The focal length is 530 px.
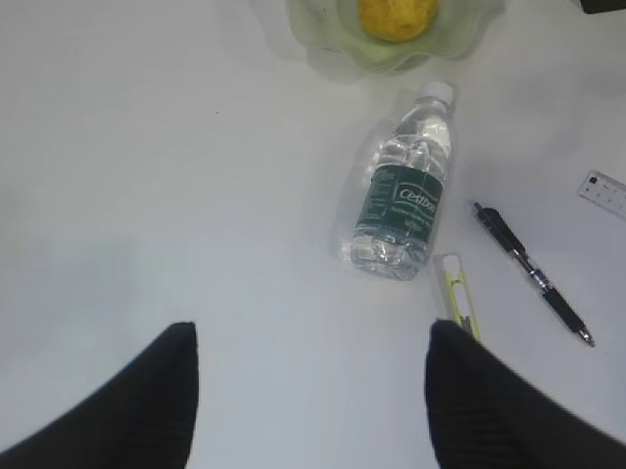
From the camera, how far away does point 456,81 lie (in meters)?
0.515

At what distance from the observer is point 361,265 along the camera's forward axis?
45.5cm

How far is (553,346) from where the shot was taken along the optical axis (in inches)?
17.39

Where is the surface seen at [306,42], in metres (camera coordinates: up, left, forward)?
(0.178, 0.007, 0.486)

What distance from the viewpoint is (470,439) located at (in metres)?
0.095

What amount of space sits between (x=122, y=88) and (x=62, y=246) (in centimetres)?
17.1

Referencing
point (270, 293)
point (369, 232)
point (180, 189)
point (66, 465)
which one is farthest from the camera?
point (180, 189)

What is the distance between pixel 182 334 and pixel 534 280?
40.3 centimetres

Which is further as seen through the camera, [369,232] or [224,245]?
[224,245]

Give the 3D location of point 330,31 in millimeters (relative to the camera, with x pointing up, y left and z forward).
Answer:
(204, -18, 528)

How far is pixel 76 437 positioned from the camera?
0.075m

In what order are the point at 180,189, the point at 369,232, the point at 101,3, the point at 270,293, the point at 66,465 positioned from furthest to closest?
1. the point at 101,3
2. the point at 180,189
3. the point at 270,293
4. the point at 369,232
5. the point at 66,465

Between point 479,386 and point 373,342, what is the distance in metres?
0.367

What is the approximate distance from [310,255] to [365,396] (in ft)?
0.417

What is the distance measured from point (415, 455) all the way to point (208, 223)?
264 mm

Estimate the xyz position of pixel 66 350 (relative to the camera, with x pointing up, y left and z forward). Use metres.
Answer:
(-0.101, 0.216, 0.464)

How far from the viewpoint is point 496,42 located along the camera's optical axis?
1.723ft

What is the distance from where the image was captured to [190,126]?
51.8cm

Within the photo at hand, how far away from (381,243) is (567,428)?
13.57 inches

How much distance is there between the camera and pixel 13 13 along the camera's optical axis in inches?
22.47

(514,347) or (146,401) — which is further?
(514,347)

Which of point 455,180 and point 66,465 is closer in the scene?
point 66,465

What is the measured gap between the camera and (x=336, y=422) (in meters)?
0.436
